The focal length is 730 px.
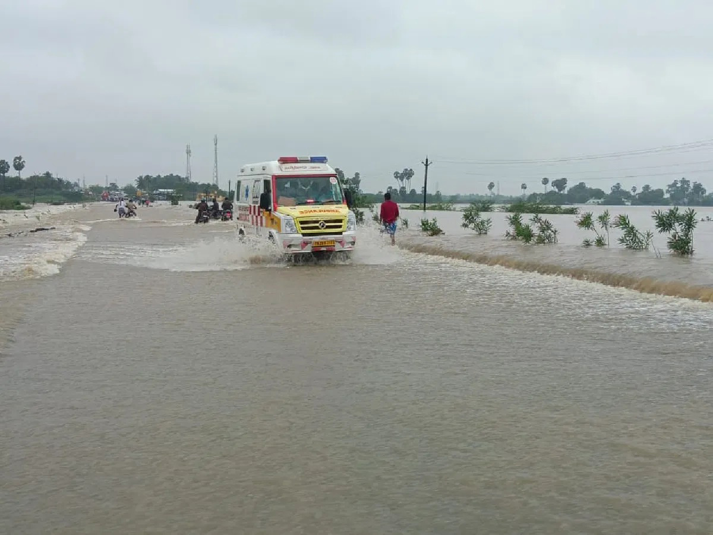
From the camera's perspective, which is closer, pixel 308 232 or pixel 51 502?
pixel 51 502

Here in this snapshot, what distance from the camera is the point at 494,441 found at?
192 inches

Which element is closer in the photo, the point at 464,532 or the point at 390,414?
the point at 464,532

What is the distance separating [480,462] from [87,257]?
1745cm

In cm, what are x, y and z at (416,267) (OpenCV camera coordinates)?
(147, 1, 1789)

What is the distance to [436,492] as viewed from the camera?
4.04 meters

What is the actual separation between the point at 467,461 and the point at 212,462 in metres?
1.58

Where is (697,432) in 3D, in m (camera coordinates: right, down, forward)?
(2.35, 1.14, 5.01)

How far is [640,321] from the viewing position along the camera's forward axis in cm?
968

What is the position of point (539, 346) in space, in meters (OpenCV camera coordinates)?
(2.00, 0.87, 7.95)

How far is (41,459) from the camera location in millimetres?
4609

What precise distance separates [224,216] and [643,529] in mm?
42086

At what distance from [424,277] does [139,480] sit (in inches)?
453

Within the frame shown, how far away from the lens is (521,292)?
12828 mm

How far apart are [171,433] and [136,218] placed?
166 feet

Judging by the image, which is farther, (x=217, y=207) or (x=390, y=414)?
(x=217, y=207)

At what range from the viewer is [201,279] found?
14.7 m

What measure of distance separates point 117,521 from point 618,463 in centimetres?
291

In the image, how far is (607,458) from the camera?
453cm

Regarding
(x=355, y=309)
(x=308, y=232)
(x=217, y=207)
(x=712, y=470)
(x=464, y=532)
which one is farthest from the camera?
(x=217, y=207)

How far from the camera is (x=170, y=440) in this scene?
16.3ft

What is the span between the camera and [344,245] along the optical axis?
17047 millimetres

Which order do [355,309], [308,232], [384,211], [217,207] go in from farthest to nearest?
[217,207] → [384,211] → [308,232] → [355,309]
